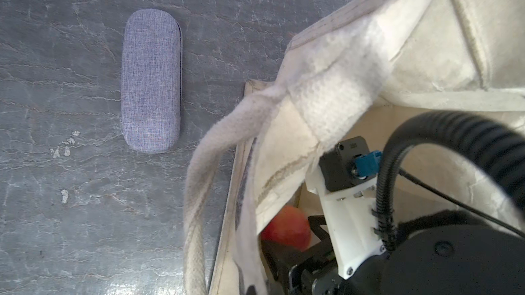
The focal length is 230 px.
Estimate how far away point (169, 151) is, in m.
0.294
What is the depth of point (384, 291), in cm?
9.2
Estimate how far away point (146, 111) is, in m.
0.255
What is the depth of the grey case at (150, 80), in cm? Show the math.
True span ~ 15.8 cm
Opposite edges: (149, 153), (152, 9)
Span in pixels = sqrt((152 - 149)**2 + (153 - 9)**2) = 144 px
Depth = focal length * true span / span in pixels = 230 * 15.8 / 144 = 25.2 cm
